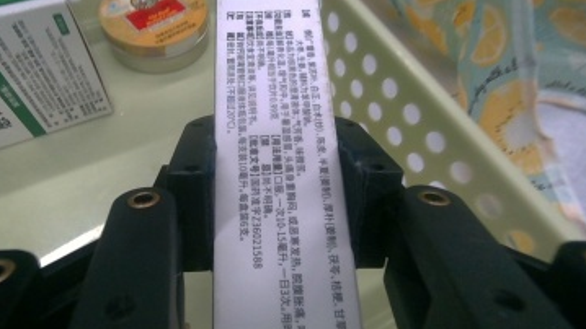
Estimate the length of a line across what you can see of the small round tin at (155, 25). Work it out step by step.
Real span ≈ 6.6 cm
Edge pixels: (102, 25), (206, 25)
Span in the image = 206 - 102 = 104 px
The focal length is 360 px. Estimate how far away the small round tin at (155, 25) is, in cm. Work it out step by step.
Depth = focal length × real span / span in the image = 360 × 6.6 / 104 = 22.8 cm
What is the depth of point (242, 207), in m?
0.070
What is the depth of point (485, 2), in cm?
19.5
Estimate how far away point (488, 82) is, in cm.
20.2
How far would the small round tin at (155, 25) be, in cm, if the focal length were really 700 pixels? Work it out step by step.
Depth = focal length × real span / span in the image = 700 × 6.6 / 104 = 44.4 cm
